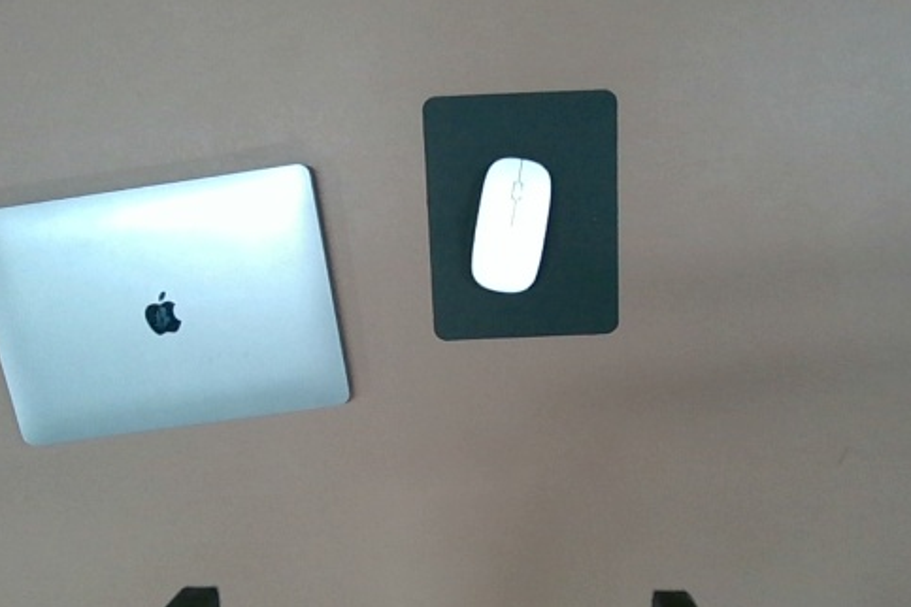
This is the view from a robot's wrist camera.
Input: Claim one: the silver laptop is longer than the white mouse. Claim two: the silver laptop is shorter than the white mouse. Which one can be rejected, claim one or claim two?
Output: Claim two
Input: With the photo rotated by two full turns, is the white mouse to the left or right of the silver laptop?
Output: Right
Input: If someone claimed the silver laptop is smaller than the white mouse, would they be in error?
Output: Yes
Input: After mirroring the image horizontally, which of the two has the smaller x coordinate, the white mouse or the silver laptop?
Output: The white mouse
